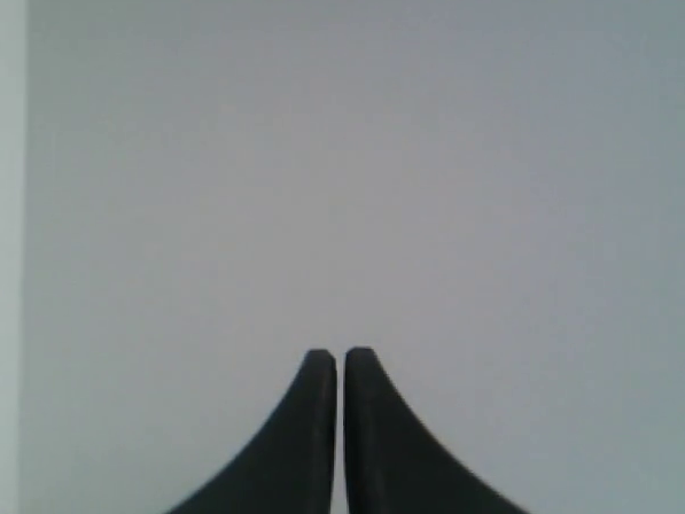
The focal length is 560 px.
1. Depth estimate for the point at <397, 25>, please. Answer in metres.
I'd say 0.472 m.
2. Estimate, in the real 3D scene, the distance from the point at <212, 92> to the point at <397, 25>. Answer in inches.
Approximately 6.6 in.
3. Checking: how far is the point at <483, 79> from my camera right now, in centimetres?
About 46.8 cm from the camera.
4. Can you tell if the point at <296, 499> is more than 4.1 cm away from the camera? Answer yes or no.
yes
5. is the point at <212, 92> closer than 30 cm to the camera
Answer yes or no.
no
